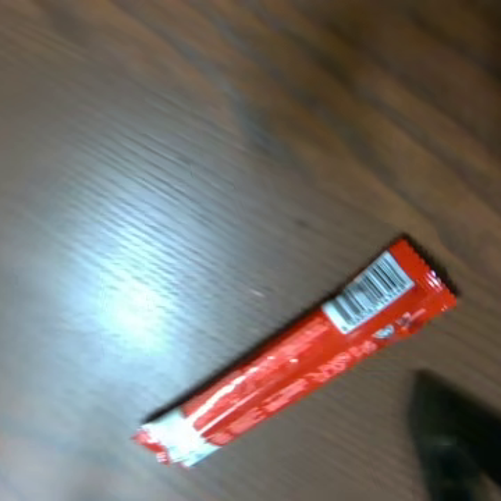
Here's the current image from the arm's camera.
The distance between the lens and the white barcode strip near column 382, row 283 is 0.176 m.
Seen from the wrist camera, the white barcode strip near column 382, row 283 is offset from the fingertips by 0.077 m right.
